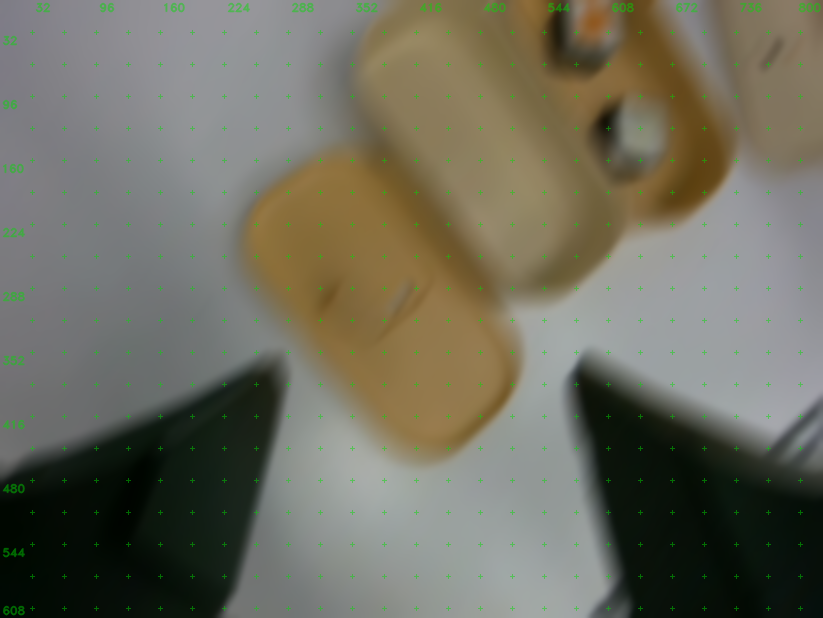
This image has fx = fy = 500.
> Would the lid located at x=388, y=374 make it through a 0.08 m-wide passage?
No
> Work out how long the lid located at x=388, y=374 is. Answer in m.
Approximately 0.187 m.
